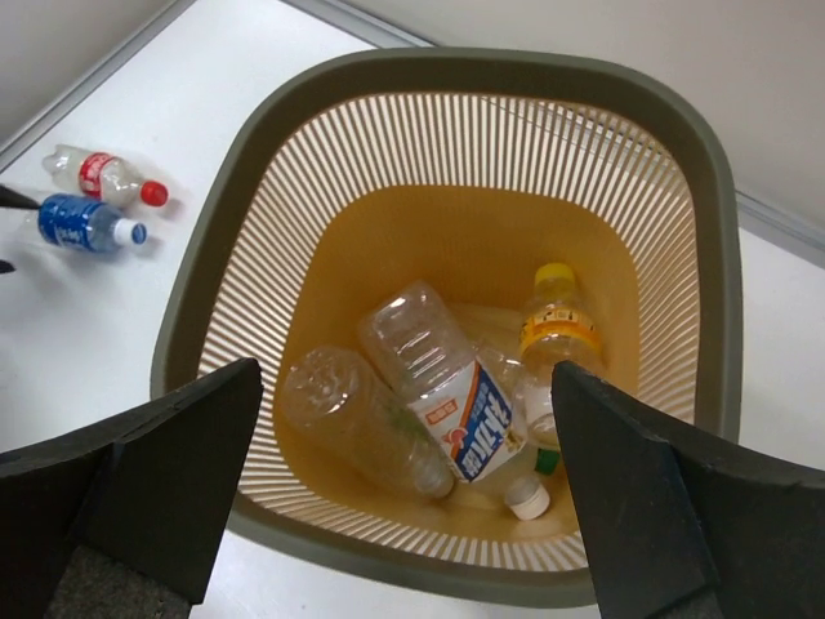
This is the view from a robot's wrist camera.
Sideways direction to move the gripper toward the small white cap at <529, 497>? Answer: right
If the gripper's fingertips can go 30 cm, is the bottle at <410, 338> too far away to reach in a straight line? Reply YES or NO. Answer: NO
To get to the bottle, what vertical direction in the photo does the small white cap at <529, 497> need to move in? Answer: up
